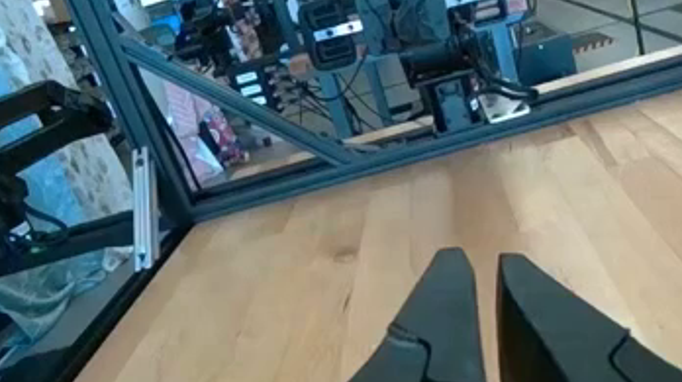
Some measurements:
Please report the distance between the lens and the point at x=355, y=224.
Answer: 64.4 cm.
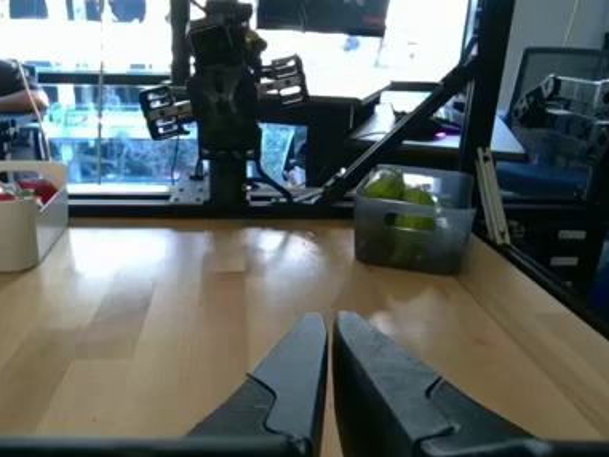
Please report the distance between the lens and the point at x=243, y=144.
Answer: 72.2 cm.
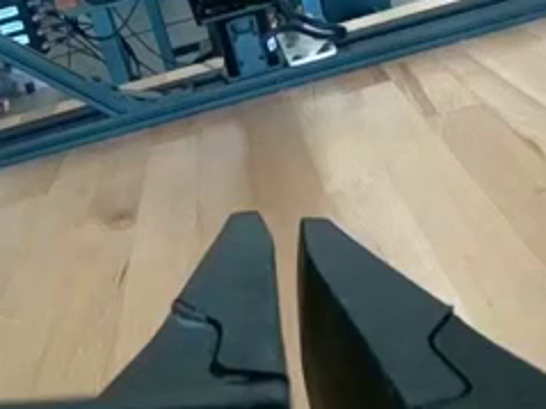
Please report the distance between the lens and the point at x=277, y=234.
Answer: 9.8 cm.
